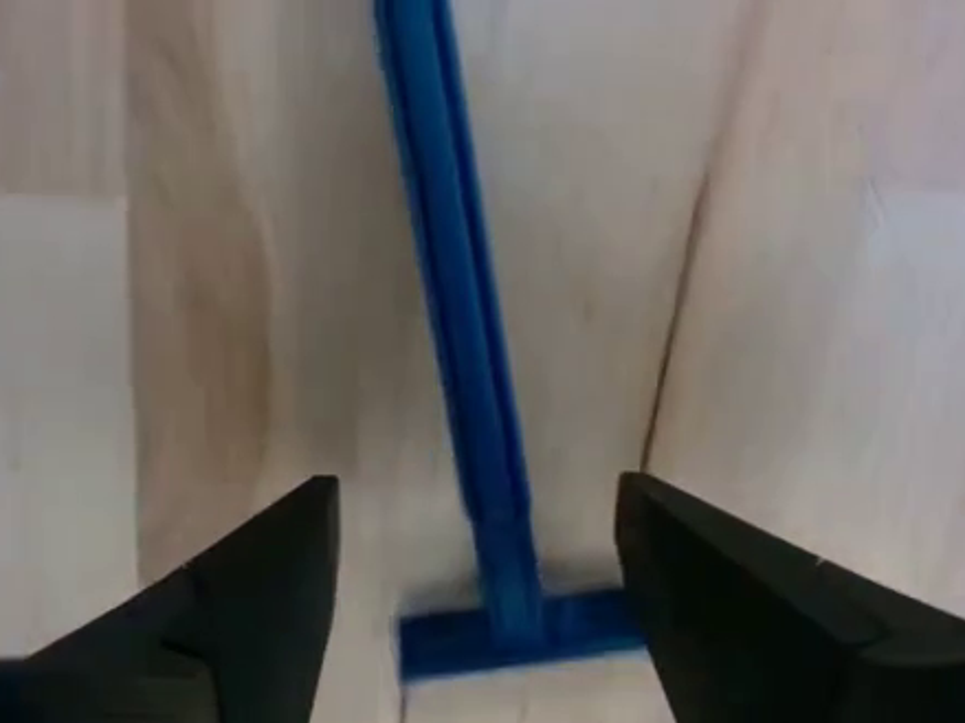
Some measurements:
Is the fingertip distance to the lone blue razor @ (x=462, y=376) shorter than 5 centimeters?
yes
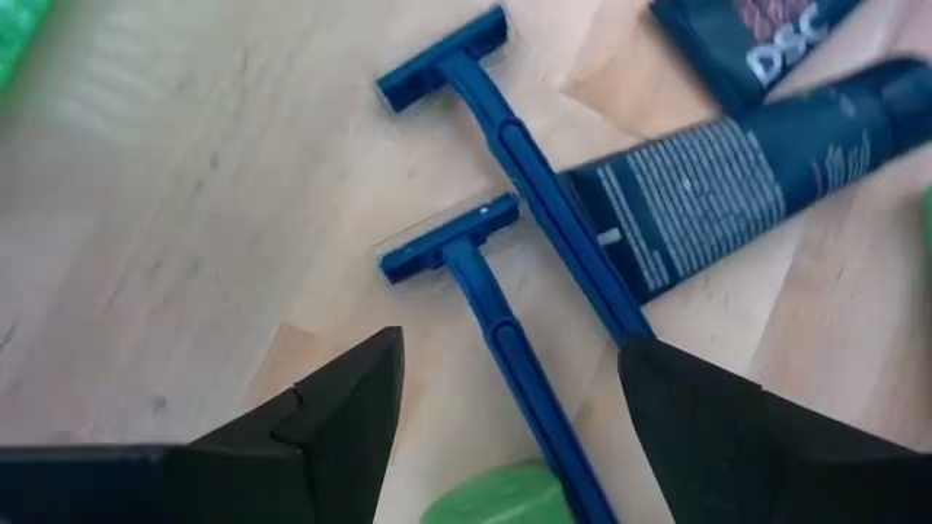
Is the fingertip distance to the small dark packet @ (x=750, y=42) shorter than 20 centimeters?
yes
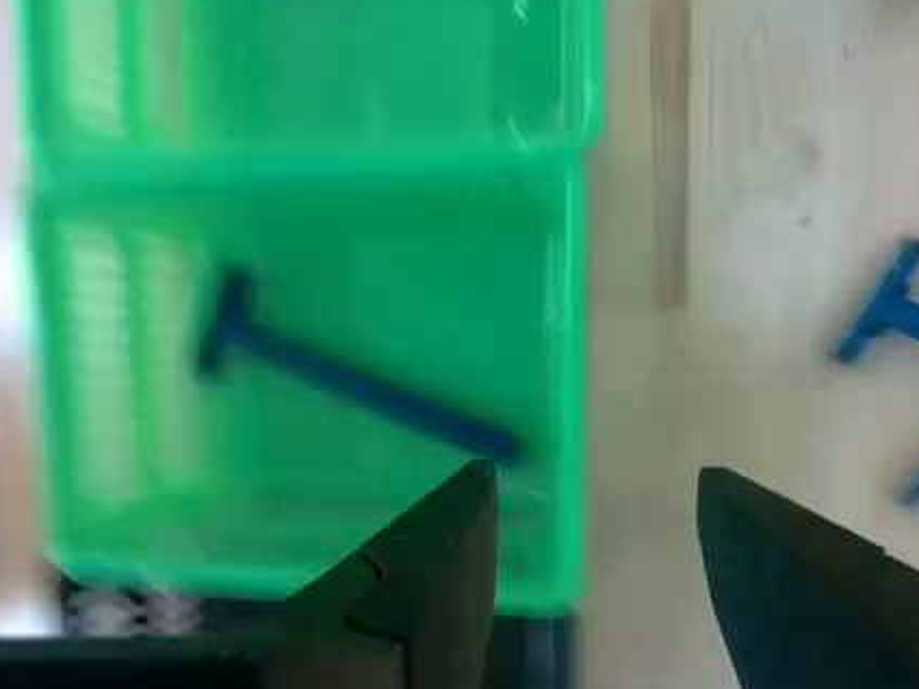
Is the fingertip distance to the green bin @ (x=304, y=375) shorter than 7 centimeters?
no
